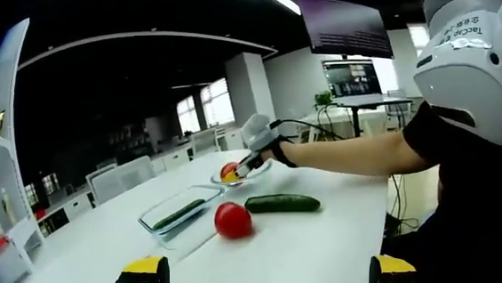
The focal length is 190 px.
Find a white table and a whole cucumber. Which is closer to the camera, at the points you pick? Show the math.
White table: at (279, 279), depth ≈ 20.7 cm
Whole cucumber: at (282, 205), depth ≈ 36.1 cm
Compare the depths: 20.7 < 36.1
Closer to the camera: white table
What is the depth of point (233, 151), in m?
1.205
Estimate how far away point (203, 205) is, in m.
0.353
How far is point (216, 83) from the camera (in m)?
4.649
